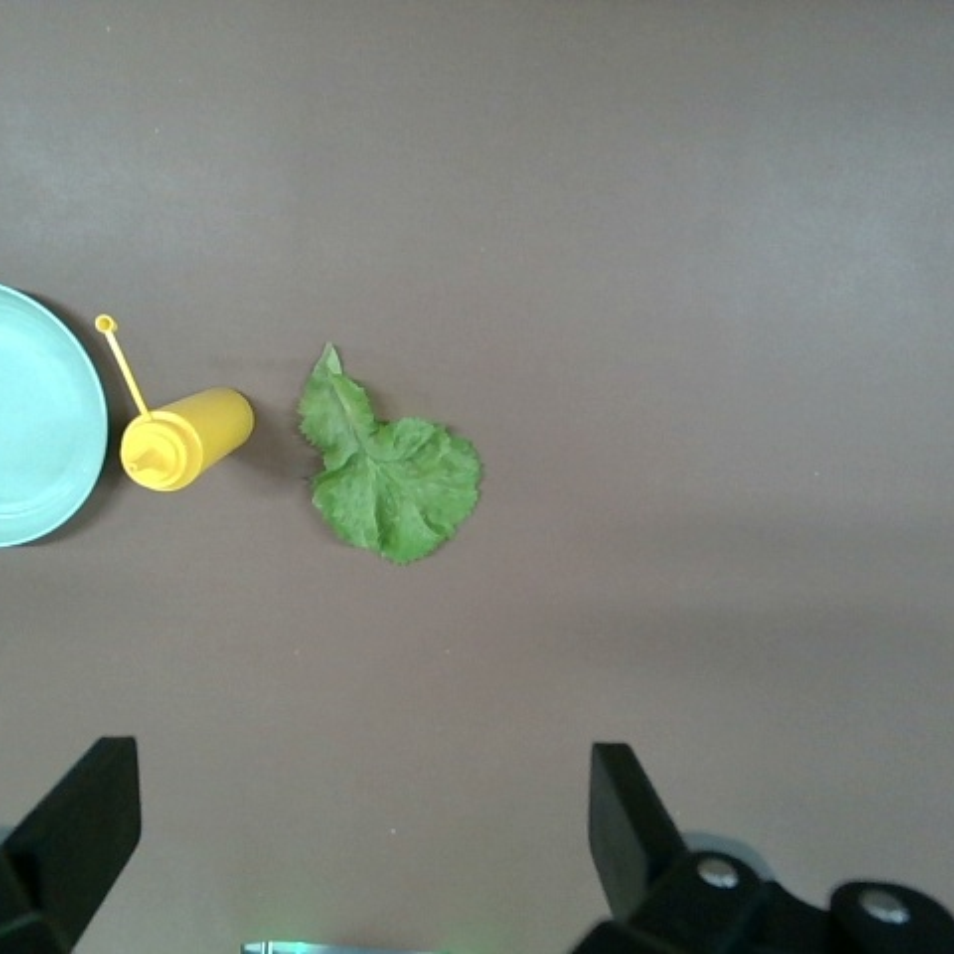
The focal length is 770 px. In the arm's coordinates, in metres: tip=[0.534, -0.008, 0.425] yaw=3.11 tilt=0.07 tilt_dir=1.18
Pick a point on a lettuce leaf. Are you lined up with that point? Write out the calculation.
Lettuce leaf: at (388, 479)
Spot straight below the gripper: (415, 461)
Error right in the picture ≈ -0.021 m
Error up in the picture ≈ -0.014 m
Picture right, in the arm's axes = (cos(yaw), sin(yaw)) = (cos(3.11), sin(3.11)) = (-1.000, 0.032)
Picture up, in the arm's axes = (-sin(yaw), cos(yaw)) = (-0.032, -1.000)
Move = error right × picture right + error up × picture up = -0.021 × (-1.000, 0.032) + (-0.014) × (-0.032, -1.000) = (0.021, 0.013) m
New position = tip + move = (0.534, -0.008) + (0.021, 0.013) = (0.555, 0.005) m
Length of the move = √(0.021² + 0.013²) = 0.025 m
Lined up (within 0.02 m)? 0.025 ≥ 0.02, so no
